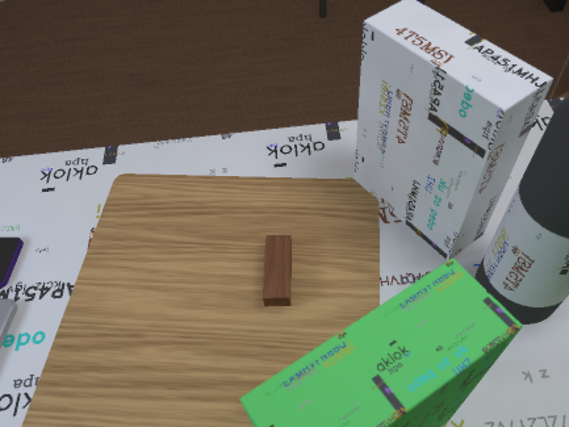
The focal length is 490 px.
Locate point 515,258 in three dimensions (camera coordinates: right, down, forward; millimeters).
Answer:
(209, 40, 441)

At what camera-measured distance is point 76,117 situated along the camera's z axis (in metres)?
1.81

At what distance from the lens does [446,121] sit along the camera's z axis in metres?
0.44

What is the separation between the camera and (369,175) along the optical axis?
1.979 feet

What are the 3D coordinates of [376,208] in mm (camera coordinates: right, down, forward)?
(115, -6, 612)

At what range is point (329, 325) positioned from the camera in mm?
522

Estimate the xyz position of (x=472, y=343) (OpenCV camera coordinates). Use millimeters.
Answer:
(107, 74, 276)

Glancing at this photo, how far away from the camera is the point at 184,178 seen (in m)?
0.67

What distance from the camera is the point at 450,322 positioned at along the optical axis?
284 mm

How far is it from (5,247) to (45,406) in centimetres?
21.7

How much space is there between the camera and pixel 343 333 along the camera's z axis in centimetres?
28.6

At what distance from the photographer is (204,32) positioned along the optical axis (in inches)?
81.50

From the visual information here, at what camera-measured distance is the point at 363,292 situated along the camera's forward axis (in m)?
0.54

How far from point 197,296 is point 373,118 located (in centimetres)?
27.6
